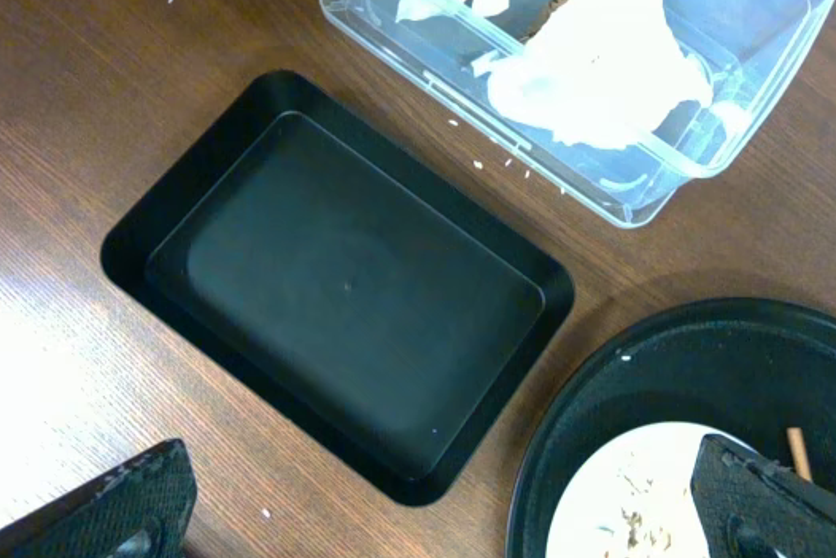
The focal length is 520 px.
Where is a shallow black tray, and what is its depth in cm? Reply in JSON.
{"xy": [374, 304], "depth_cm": 37.4}
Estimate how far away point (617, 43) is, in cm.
41.3
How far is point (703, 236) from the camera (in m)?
0.411
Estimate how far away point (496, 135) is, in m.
0.409
